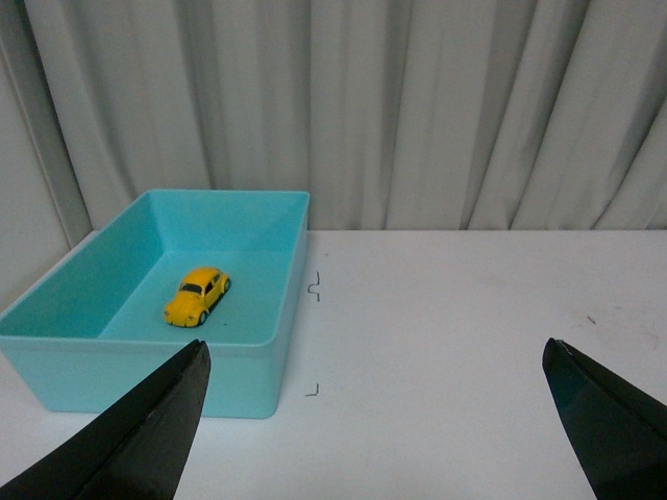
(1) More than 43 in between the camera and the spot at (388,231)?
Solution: nope
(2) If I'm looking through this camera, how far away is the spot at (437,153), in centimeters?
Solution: roughly 59.5 cm
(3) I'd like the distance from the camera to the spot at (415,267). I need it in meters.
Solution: roughly 0.617 m
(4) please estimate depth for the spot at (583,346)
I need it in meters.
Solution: roughly 0.476 m
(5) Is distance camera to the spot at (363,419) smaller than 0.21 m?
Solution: nope
